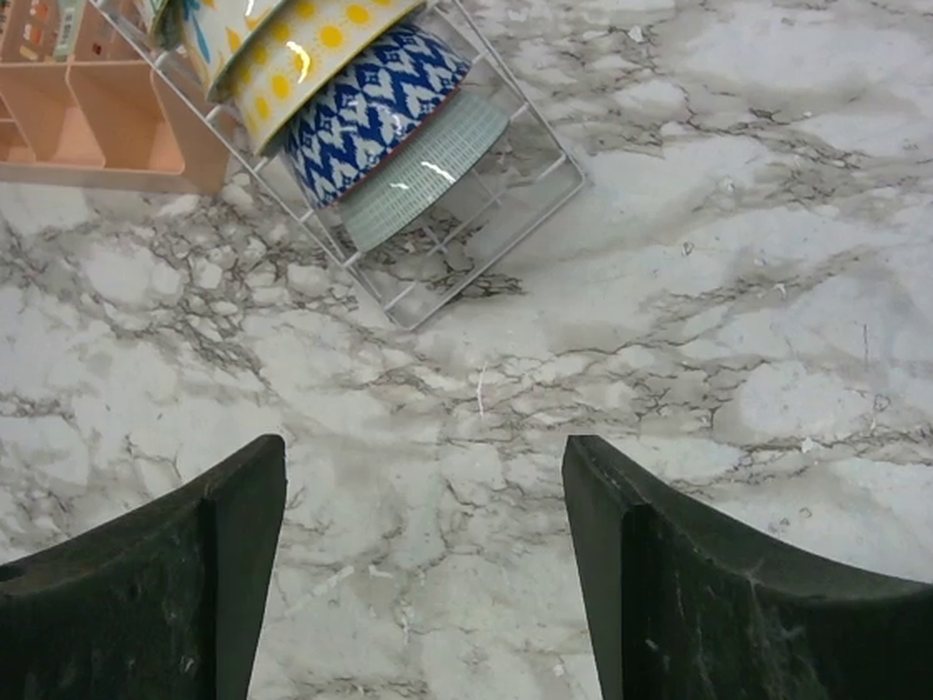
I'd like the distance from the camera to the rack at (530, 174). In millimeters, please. roughly 440 millimeters
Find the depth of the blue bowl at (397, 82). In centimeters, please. roughly 30.5 centimeters
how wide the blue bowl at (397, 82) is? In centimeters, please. roughly 4.3 centimeters
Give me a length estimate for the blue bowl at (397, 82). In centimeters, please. roughly 9.9 centimeters
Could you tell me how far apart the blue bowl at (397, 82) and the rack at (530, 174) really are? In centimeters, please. roughly 15.6 centimeters
